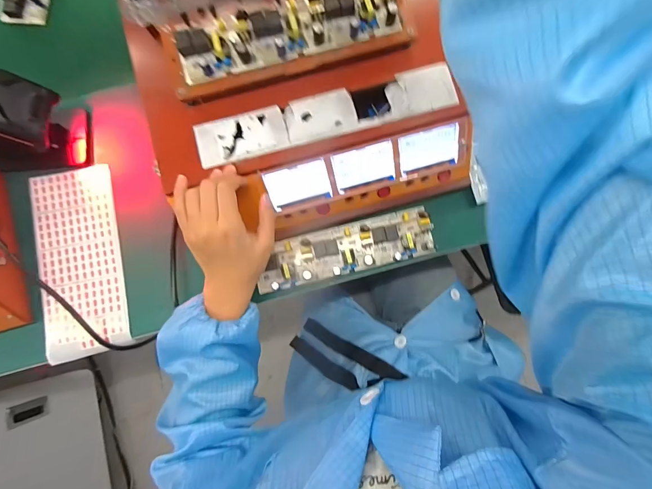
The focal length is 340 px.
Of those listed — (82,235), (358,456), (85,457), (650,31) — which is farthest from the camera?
(85,457)

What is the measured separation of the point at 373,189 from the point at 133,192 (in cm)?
34.2

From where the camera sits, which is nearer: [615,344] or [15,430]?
[615,344]

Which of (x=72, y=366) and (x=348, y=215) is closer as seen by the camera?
(x=348, y=215)

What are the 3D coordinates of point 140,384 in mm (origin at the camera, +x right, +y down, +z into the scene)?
(-643, 493, 1219)

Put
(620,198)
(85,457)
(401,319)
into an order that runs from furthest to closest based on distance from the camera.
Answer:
1. (85,457)
2. (401,319)
3. (620,198)

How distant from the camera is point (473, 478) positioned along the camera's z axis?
17.7cm

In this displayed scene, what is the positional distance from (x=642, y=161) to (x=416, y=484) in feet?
0.666

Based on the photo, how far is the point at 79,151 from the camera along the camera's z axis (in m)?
0.492

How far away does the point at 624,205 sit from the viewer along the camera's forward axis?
0.149 metres

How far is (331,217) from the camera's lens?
442mm

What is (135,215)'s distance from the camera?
0.499m

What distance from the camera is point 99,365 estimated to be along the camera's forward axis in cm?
119.5

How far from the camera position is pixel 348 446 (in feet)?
0.808

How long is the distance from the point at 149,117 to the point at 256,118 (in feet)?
0.392

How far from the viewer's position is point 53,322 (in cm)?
46.2

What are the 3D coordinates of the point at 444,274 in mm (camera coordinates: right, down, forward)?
(205, 52, 568)

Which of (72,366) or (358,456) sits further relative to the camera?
(72,366)

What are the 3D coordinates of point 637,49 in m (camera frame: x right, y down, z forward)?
(0.126, -0.078, 0.131)

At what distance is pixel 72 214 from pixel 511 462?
1.851 feet

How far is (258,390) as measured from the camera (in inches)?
44.48

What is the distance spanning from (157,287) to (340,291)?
0.991ft

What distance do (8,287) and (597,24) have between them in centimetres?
61.7
